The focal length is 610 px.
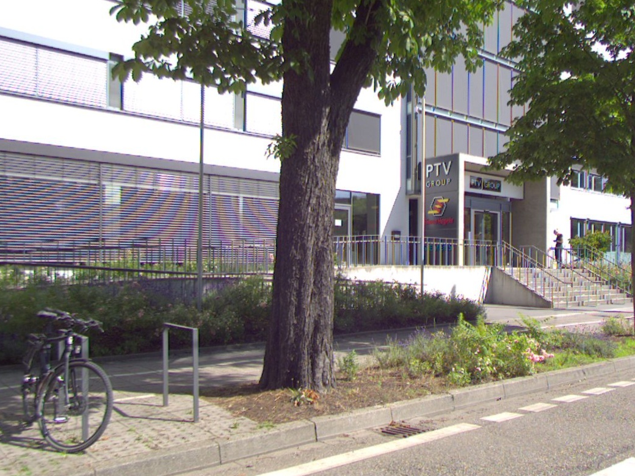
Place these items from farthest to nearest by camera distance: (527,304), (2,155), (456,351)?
(527,304) > (2,155) > (456,351)

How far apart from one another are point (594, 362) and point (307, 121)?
5.85 metres

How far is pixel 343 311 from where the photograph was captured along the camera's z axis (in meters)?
12.6

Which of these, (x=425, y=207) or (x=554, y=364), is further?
(x=425, y=207)

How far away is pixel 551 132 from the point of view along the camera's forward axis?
1081cm

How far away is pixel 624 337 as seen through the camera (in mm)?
11608

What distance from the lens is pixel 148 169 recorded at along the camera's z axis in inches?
717

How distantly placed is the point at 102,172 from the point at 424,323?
9914 mm

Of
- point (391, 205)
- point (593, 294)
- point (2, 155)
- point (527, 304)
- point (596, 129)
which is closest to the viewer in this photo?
point (596, 129)

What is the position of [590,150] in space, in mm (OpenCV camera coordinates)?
(4923, -1523, 10644)

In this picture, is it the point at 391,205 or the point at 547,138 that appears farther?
the point at 391,205

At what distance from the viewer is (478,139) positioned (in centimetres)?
2686

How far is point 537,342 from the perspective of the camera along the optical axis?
9.19m

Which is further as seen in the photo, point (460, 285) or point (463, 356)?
point (460, 285)

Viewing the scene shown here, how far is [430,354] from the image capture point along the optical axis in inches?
325

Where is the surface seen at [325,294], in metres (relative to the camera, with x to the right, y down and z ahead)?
(0.20, 1.25, 13.89)

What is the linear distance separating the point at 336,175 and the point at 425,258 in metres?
5.04

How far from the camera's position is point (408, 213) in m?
26.2

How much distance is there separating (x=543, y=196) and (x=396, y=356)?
20316 millimetres

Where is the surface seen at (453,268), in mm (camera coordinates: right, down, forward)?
(4621, 1000, 20173)

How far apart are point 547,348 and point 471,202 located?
50.3 feet

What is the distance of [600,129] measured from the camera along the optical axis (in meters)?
11.2

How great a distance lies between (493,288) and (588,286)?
14.9 ft
